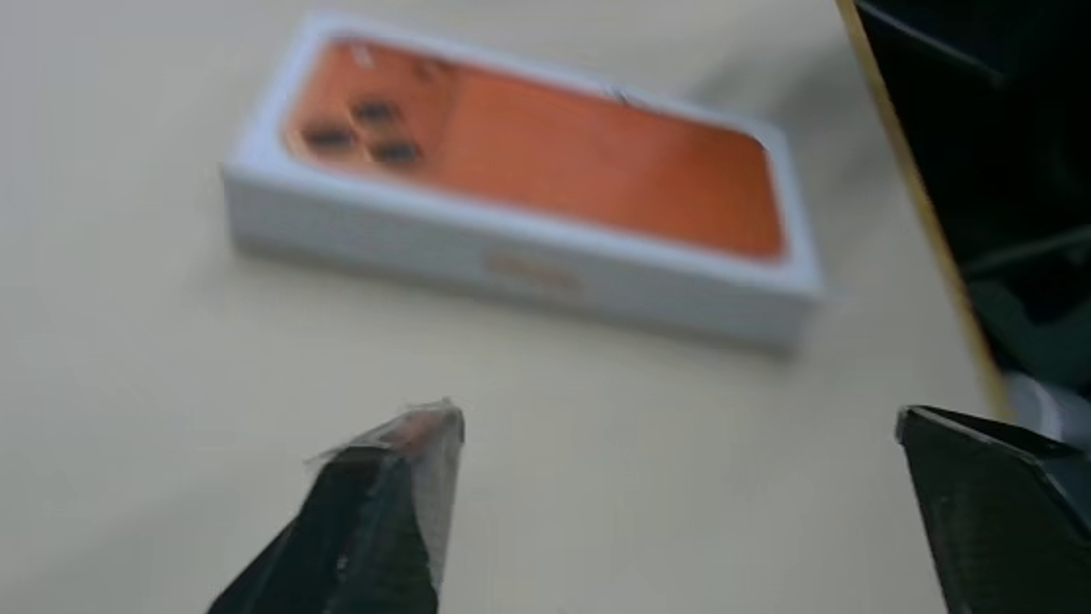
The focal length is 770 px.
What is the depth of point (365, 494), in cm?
7.1
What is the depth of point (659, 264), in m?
0.220
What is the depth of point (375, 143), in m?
0.211
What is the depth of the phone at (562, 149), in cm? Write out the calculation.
Actual size: about 15.0 cm
Endpoints: (298, 97), (773, 192)
Size in pixels = sqrt((773 - 298)^2 + (192 - 97)^2) = 484 px
Depth = focal length * actual size / size in pixels = 770 * 15.0 / 484 = 23.9 cm
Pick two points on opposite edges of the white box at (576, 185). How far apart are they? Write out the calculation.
Actual size: about 17.1 cm
Endpoints: (248, 121), (810, 231)
Size in pixels = sqrt((810 - 248)^2 + (231 - 121)^2) = 573 px
